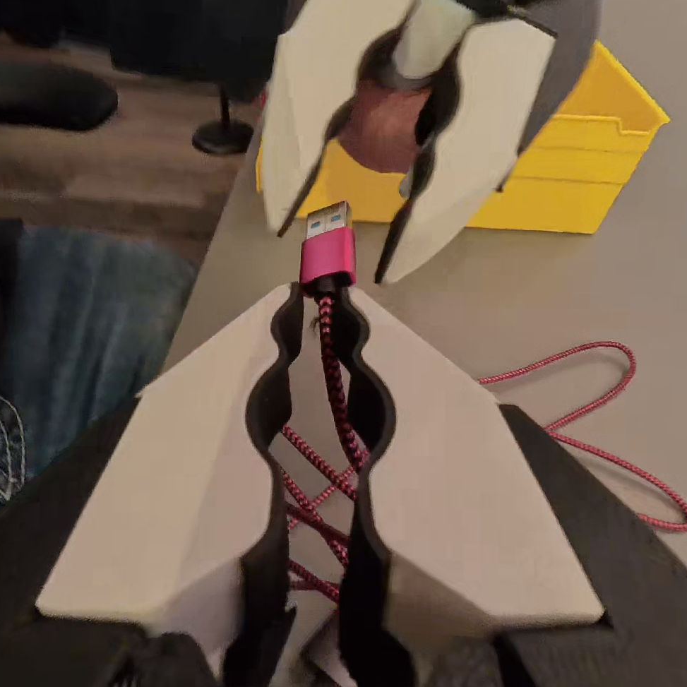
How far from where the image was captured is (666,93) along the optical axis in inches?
29.14

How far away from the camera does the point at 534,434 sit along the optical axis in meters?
0.09

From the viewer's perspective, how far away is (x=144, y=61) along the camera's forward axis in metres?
0.31

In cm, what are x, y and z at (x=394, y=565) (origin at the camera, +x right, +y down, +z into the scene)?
(0.6, 2.7, 6.9)

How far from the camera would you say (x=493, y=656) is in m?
0.06

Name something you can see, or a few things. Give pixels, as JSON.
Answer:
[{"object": "braided pink-and-black cable", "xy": [335, 393]}]

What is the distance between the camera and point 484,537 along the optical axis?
0.07 meters

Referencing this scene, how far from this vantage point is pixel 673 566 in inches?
2.79

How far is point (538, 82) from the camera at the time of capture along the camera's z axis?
0.18 m

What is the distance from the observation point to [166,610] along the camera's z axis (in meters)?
0.06

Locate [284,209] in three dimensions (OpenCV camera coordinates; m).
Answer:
(-0.017, -0.038, 0.159)
